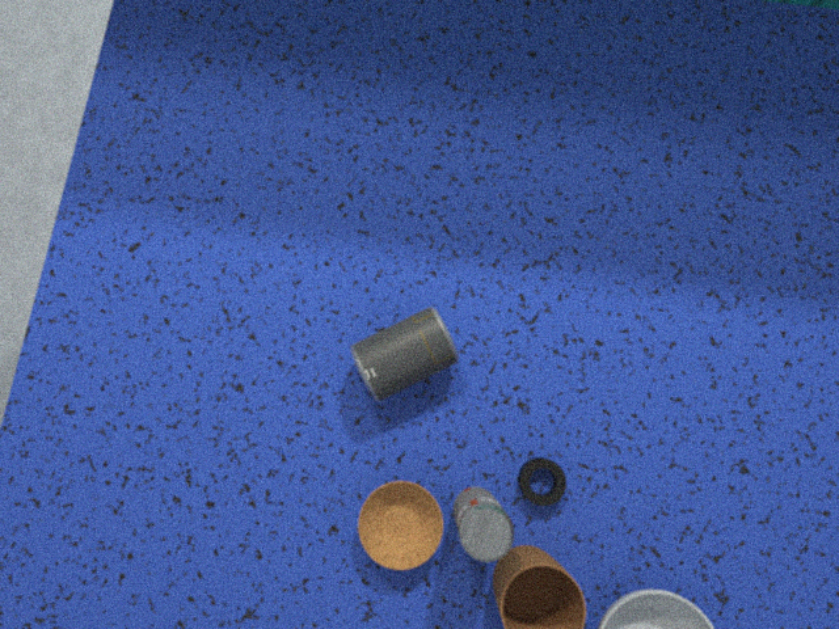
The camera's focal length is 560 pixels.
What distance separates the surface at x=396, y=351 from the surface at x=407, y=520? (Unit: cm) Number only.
20.7
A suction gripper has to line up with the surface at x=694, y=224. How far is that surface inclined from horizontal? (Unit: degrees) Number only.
0
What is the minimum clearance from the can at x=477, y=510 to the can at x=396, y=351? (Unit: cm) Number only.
13.7
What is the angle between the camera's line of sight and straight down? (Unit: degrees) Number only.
10
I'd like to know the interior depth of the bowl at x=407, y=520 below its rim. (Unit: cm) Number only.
3.1
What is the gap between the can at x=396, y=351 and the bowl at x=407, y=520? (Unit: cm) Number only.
9.2
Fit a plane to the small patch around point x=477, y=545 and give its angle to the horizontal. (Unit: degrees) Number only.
1
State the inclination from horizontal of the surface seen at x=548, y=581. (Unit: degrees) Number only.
0
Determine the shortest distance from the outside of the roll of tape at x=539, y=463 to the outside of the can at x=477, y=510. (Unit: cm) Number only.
3.2
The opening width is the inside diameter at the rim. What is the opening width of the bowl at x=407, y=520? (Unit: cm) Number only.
9.3
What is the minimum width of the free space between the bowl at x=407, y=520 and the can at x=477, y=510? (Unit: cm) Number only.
1.4
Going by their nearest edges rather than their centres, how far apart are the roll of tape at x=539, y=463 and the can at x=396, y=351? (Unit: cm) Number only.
14.5
